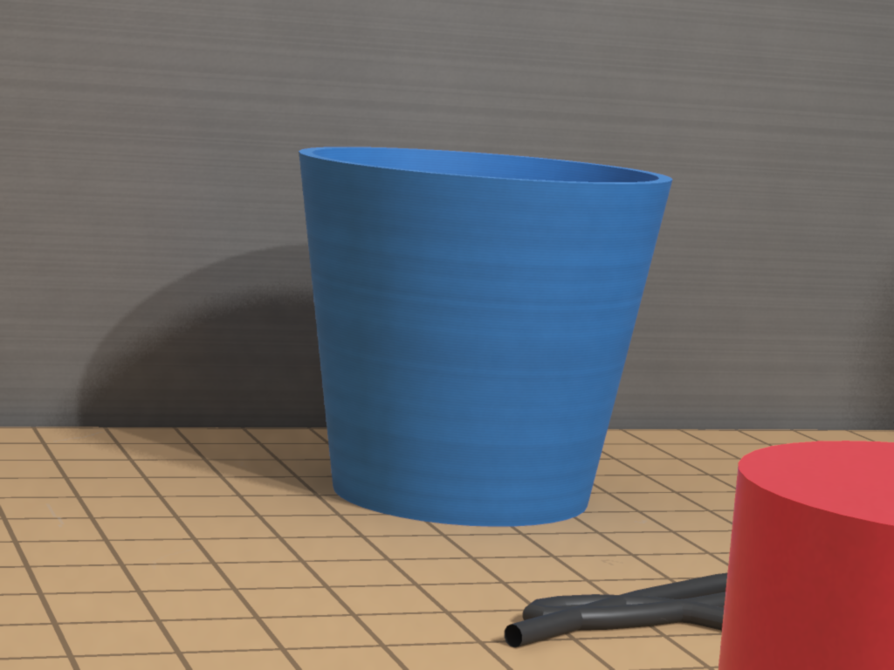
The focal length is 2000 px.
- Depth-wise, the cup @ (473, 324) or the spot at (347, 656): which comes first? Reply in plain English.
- From the camera's viewpoint, the closer of the cup @ (473, 324) and the spot at (347, 656) is the spot at (347, 656).
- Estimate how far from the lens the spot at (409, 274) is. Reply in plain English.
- From the lens, the spot at (409, 274) is about 42.8 centimeters away.
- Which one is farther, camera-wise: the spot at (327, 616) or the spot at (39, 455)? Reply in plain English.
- Looking at the spot at (327, 616) and the spot at (39, 455), the one further back is the spot at (39, 455).
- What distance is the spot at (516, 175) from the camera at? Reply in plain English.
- Looking through the camera, the spot at (516, 175) is about 49.9 centimeters away.
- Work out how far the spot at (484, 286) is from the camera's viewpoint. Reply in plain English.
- Seen from the camera, the spot at (484, 286) lies at a depth of 42.6 centimeters.
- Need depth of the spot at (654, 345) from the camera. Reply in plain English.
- The spot at (654, 345) lies at roughly 58.0 centimeters from the camera.
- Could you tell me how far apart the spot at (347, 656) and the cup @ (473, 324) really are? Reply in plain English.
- Between the spot at (347, 656) and the cup @ (473, 324), the distance is 10.4 centimeters.
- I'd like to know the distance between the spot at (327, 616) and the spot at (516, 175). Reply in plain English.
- The straight-line distance between the spot at (327, 616) and the spot at (516, 175) is 16.5 centimeters.
